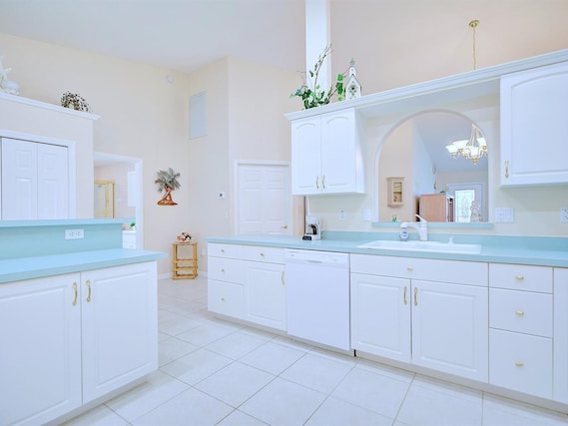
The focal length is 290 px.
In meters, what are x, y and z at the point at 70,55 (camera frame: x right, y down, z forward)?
(-3.21, -2.38, 4.49)

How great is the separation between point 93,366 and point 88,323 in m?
0.25

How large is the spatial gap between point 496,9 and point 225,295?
4549mm

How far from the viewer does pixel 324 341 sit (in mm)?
2380

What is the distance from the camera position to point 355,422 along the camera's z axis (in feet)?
5.29

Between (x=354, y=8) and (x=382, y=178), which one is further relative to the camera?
(x=382, y=178)

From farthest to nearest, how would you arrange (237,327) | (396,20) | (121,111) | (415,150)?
(415,150)
(121,111)
(396,20)
(237,327)

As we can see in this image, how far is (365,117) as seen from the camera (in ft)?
9.21

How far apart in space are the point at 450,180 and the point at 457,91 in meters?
7.09

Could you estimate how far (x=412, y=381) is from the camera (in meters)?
1.96

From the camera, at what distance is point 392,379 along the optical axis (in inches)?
78.6

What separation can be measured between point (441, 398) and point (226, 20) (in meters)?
4.72

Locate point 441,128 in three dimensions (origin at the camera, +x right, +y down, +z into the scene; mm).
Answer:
(3507, -1881, 6250)

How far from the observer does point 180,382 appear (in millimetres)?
2043

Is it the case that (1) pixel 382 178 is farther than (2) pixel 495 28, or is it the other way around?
(1) pixel 382 178

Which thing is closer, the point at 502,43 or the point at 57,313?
the point at 57,313

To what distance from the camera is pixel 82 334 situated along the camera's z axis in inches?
65.3

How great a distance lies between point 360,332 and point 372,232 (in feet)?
3.12

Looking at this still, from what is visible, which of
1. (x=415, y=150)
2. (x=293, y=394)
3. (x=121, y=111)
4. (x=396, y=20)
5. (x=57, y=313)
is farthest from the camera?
(x=415, y=150)

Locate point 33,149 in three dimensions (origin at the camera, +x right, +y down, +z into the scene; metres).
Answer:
(-3.14, -0.80, 3.76)

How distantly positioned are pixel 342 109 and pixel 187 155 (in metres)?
3.87

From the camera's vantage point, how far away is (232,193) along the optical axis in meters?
4.95

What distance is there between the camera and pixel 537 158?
183cm
